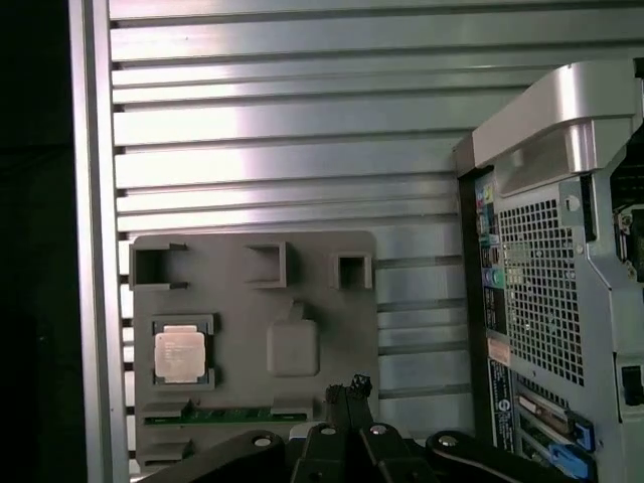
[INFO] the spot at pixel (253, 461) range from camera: 10.3 cm
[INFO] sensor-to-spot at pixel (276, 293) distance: 35.8 cm
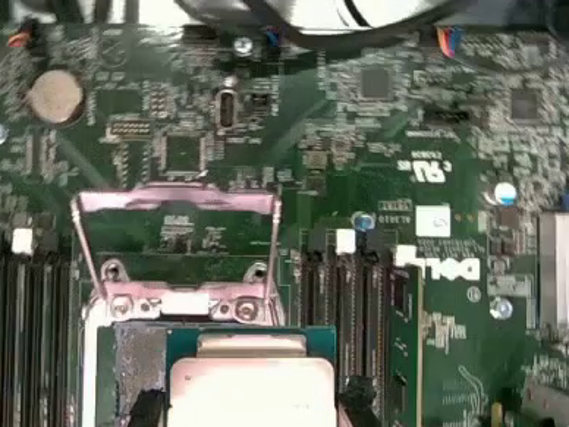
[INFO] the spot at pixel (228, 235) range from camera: 21.8 cm
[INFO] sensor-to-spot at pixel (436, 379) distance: 23.5 cm
